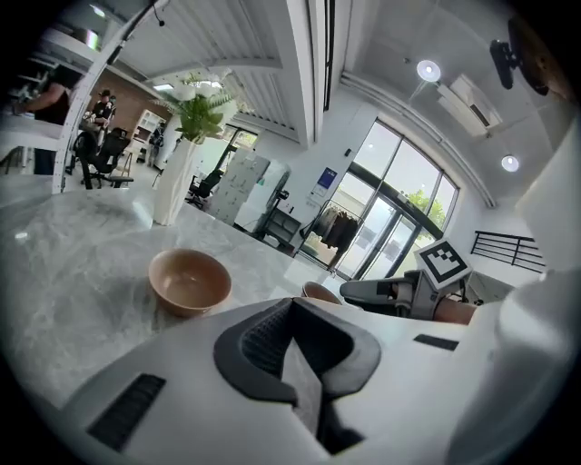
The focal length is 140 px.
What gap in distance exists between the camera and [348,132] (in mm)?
2898

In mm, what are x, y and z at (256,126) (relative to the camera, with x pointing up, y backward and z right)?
(2955, -3220, -942)

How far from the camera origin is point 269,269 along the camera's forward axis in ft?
1.326

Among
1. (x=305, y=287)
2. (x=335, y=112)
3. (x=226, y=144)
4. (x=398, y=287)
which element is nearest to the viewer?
(x=398, y=287)

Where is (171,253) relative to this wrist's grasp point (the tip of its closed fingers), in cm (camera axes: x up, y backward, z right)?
(2.1, -6.3, -19.2)

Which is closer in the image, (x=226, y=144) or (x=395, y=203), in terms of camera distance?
(x=395, y=203)

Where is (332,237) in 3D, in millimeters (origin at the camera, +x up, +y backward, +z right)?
(-104, -2904, 917)

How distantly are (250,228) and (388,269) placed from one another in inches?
151.63

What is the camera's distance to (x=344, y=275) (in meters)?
3.511

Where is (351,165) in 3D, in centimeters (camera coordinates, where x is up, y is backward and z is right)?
(170.5, -312.9, 156.0)

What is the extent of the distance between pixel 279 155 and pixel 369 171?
2.367 m

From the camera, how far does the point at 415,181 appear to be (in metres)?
2.963

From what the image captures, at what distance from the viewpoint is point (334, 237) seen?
114.16 inches

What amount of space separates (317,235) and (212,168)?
370.1 cm

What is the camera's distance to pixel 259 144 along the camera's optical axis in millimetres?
3208

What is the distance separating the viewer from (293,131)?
3003 mm

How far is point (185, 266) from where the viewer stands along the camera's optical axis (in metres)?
0.196

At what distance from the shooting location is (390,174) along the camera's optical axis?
305.2cm

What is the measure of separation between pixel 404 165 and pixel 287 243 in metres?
3.887

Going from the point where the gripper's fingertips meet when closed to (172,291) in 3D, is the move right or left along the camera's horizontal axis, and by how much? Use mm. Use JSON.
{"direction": "left", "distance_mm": 189}

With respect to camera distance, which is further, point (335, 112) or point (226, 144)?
point (226, 144)

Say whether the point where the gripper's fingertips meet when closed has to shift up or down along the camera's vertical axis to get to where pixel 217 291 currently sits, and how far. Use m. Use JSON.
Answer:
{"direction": "down", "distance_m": 0.043}

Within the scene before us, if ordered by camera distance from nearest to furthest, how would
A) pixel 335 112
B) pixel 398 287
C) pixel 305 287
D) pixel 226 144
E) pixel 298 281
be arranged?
1. pixel 398 287
2. pixel 305 287
3. pixel 298 281
4. pixel 335 112
5. pixel 226 144

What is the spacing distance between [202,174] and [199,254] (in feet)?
14.414

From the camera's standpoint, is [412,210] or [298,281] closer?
[298,281]

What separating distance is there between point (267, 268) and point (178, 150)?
38.7cm

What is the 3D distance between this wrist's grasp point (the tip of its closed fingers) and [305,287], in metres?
0.232
